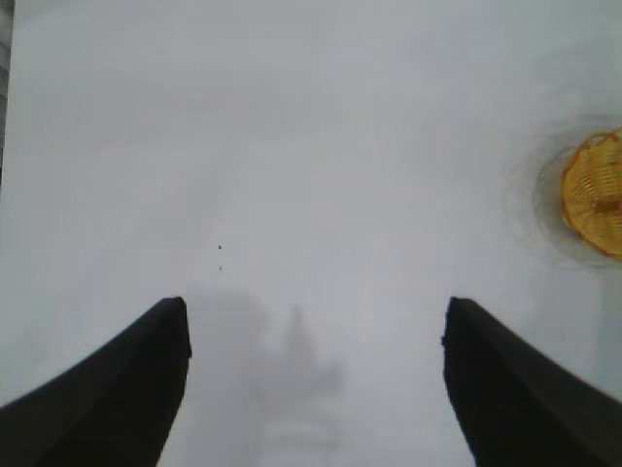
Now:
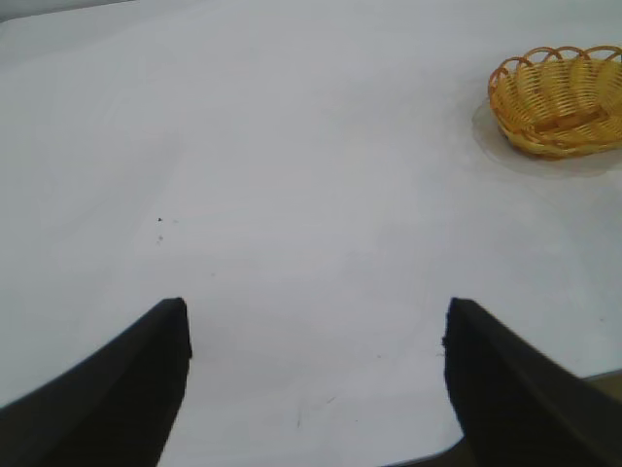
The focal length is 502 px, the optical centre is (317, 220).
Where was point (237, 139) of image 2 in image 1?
[298, 159]
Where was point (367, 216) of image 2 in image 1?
[411, 277]
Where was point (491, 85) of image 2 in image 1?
[566, 167]
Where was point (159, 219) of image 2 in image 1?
[219, 244]
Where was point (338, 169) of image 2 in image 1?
[392, 217]
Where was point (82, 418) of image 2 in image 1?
on the gripper
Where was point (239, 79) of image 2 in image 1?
[306, 74]
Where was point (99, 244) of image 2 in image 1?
[164, 263]
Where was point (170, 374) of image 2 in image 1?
on the gripper
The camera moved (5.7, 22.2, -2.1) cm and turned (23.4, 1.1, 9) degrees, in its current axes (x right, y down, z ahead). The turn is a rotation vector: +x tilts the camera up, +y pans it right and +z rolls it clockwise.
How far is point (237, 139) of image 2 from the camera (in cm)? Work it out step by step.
Match in image 1: (298, 159)
Lens distortion: small
Without the rotation = (298, 159) rotated by (-23.4, -1.1, -9) degrees = (294, 372)
Disparity in y = 372 - 139 = 233 px
Pixels from centre = 372 - 220 = 152 px
Depth = (focal length * move down - pixels from centre * move ahead) / disparity = (502 * 22.2 - 152 * (-2.1)) / 233 = (11144.4 - (-319.2)) / 233 = 11463.6 / 233 = 49.2 cm
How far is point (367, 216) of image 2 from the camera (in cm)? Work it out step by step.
Match in image 1: (411, 277)
Lens distortion: small
Without the rotation = (411, 277) rotated by (-23.4, -1.1, -9) degrees = (440, 489)
Disparity in y = 489 - 216 = 273 px
Pixels from centre = 489 - 220 = 269 px
Depth = (focal length * move down - pixels from centre * move ahead) / disparity = (502 * 22.2 - 269 * (-2.1)) / 273 = (11144.4 - (-564.9)) / 273 = 11709.3 / 273 = 42.9 cm
